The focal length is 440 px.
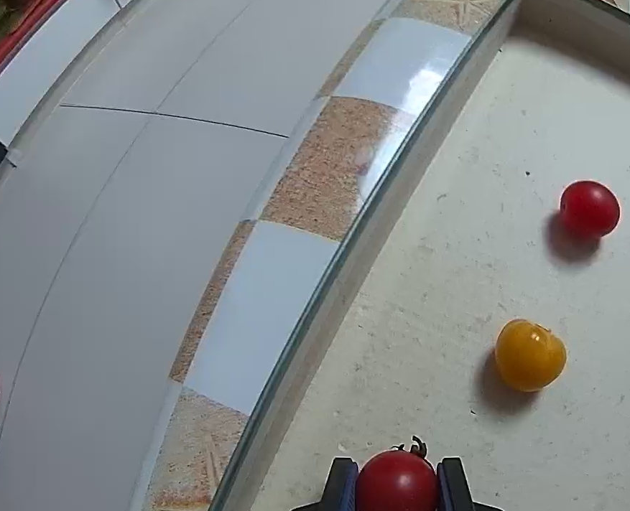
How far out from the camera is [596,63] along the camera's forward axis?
177mm

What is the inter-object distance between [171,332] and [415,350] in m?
0.715

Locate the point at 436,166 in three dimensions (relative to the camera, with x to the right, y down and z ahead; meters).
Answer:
(0.044, -0.035, 0.161)

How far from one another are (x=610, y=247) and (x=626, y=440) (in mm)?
71

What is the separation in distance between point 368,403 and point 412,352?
2.1 centimetres

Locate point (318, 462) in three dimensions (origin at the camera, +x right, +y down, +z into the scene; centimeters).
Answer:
(0.0, 6.3, 12.5)

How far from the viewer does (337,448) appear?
126mm

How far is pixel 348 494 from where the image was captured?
0.297 feet

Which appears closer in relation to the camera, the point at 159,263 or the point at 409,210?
the point at 409,210

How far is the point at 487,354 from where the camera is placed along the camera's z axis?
12.9cm

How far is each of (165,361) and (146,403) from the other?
84 mm

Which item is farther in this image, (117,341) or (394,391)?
(117,341)

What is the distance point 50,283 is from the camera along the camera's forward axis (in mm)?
886

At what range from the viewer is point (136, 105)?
1.049 metres

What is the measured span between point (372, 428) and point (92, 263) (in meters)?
0.904

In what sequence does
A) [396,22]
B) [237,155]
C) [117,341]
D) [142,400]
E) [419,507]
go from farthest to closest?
[237,155] > [117,341] > [142,400] > [396,22] > [419,507]

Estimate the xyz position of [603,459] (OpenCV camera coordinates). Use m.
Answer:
(0.091, 0.062, 0.108)

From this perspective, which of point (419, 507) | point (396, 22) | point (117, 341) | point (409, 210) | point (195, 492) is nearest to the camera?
point (419, 507)

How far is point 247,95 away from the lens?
976mm

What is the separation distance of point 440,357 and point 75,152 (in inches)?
46.15

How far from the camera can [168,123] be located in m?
0.993

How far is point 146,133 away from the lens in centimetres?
99.5

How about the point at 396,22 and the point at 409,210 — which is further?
the point at 396,22
